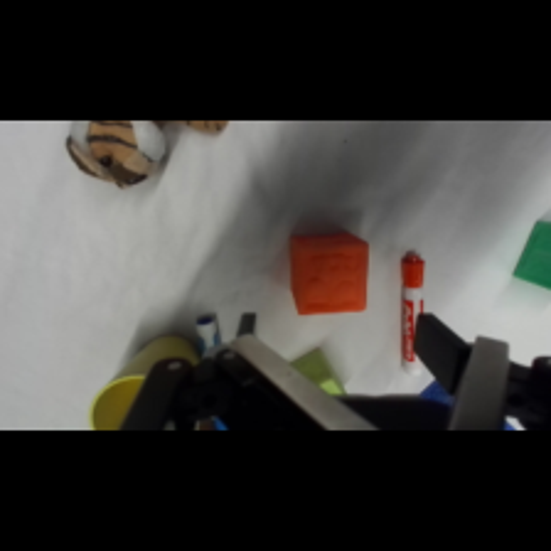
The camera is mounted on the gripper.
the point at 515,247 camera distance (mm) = 287
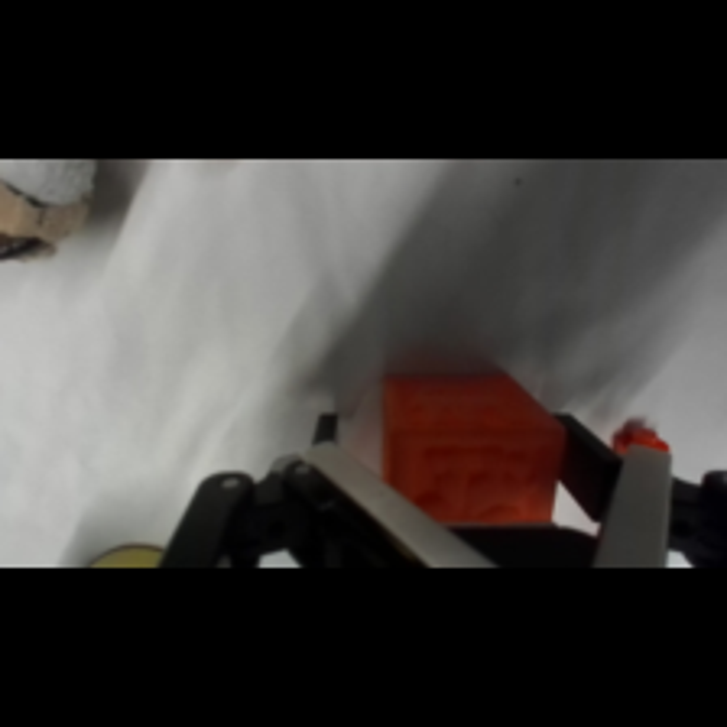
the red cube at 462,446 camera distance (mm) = 126
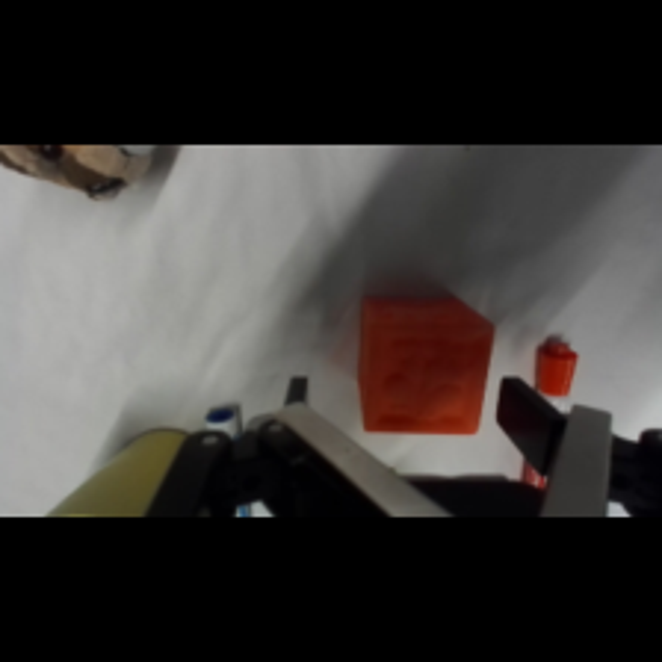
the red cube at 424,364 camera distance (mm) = 164
